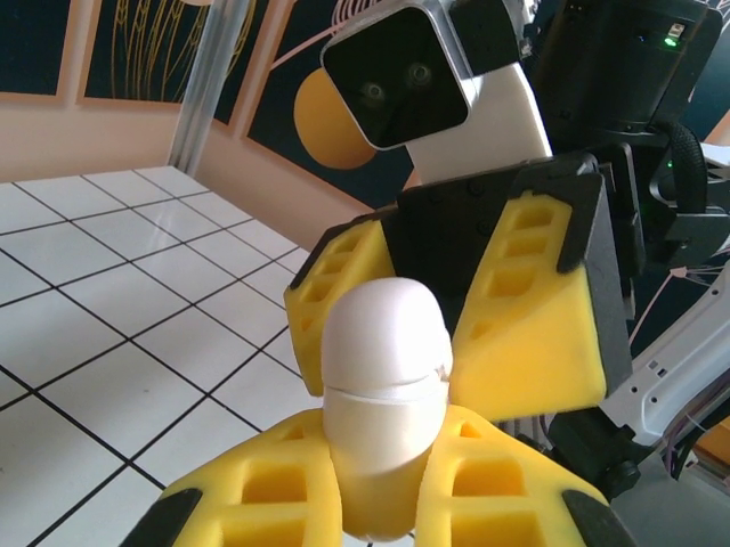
Q1. Check whether the spot at pixel column 260, row 55 lies at a greater depth than the spot at pixel column 73, row 156.
A. Yes
B. No
A1. A.

Q2. Let me know the depth of the spot at pixel column 465, row 398.
A. 9.8 cm
B. 5.3 cm
C. 33.4 cm
D. 18.1 cm
A2. A.

Q3. How far does the camera sit from the spot at pixel column 452, row 228?
A. 17.0 cm
B. 30.0 cm
A3. A.

Q4. please estimate depth for the spot at pixel column 183, row 100
A. 20.7 cm
B. 81.7 cm
C. 10.4 cm
D. 41.1 cm
A4. B.

Q5. hey which is further back, the spot at pixel column 679, row 19 or the spot at pixel column 106, row 523
A. the spot at pixel column 679, row 19
B. the spot at pixel column 106, row 523
A5. B.

